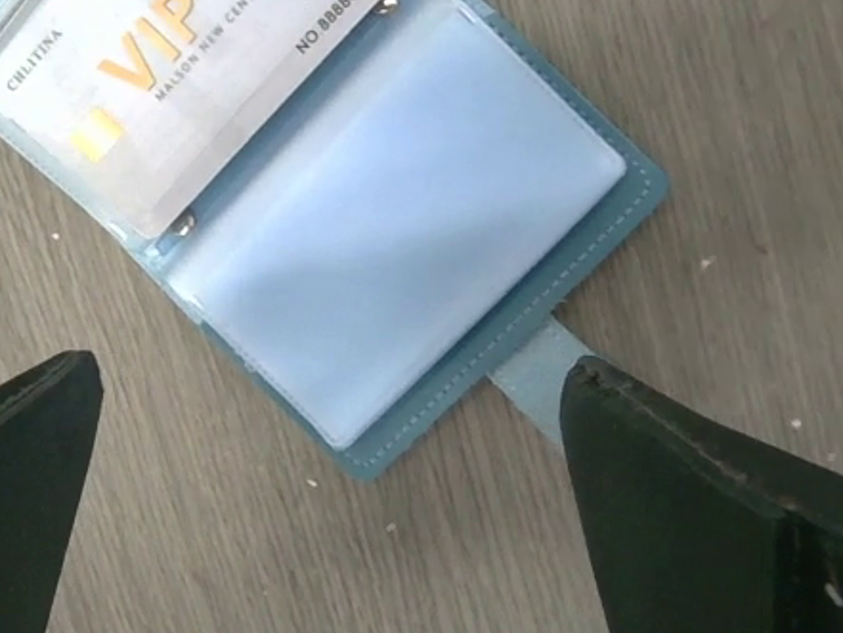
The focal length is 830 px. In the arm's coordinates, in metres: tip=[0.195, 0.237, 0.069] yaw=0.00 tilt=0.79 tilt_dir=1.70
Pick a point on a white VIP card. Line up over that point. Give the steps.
White VIP card: pixel (171, 52)
Spot straight below the gripper: (350, 329)
Offset right in the image ≈ -0.041 m
Offset up in the image ≈ 0.064 m
Image right, in the arm's axes = (cos(yaw), sin(yaw)) = (cos(0.00), sin(0.00)) = (1.000, 0.000)
Image up, in the arm's axes = (-sin(yaw), cos(yaw)) = (0.000, 1.000)
Move = offset right × image right + offset up × image up = -0.041 × (1.000, 0.000) + 0.064 × (0.000, 1.000) = (-0.041, 0.064) m
New position = tip + move = (0.195, 0.237) + (-0.041, 0.064) = (0.154, 0.301) m
Distance to move = √((-0.041)² + 0.064²) = 0.076 m
Already lined up (within 0.02 m)? 0.076 ≥ 0.02, so no
